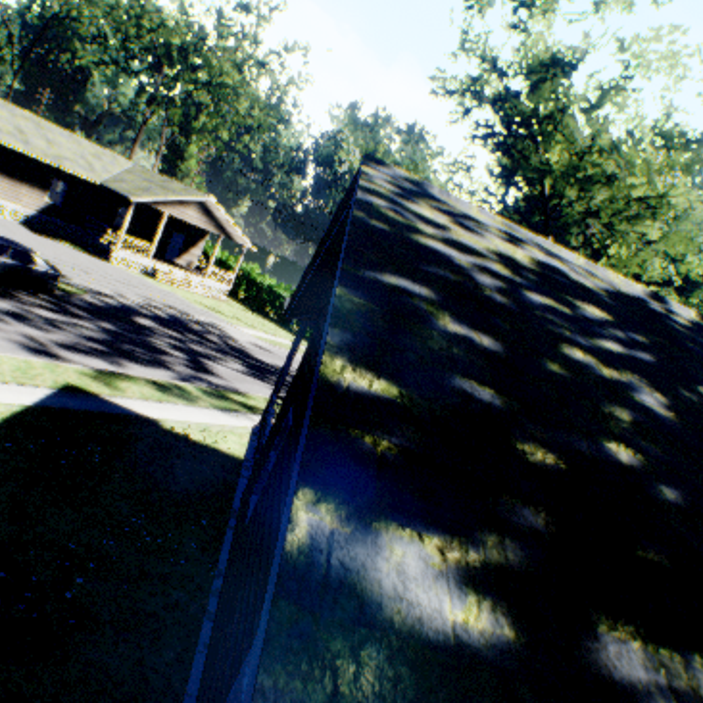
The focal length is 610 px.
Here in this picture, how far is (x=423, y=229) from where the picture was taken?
4.47 meters

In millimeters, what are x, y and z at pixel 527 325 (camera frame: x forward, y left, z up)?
(3627, -1015, 142)

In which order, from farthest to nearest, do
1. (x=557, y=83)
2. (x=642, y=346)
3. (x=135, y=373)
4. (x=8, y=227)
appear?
(x=8, y=227)
(x=557, y=83)
(x=135, y=373)
(x=642, y=346)

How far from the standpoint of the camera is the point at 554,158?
87.2ft

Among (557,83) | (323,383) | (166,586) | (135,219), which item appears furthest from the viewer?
(135,219)

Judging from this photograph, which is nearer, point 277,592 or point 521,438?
point 277,592

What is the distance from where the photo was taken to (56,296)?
82.8ft

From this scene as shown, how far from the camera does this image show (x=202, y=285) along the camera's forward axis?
4584cm

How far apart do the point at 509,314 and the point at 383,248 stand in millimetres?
835

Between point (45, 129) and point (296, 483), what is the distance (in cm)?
4827

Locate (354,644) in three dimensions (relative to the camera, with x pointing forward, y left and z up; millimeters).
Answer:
(1238, -6, -610)

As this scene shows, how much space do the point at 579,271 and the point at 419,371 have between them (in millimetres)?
3713

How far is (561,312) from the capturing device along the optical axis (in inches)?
166

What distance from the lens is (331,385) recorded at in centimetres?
209

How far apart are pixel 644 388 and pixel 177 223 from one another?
4846 cm

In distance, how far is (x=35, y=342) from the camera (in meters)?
18.4

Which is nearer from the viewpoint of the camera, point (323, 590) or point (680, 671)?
point (323, 590)

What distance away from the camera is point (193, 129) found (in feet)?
253

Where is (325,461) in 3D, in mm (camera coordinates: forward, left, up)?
(1715, 74, -314)

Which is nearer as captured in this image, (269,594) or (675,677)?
(269,594)

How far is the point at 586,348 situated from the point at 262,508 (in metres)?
4.94

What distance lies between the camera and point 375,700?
3.77 feet

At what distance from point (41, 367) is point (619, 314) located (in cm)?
1542
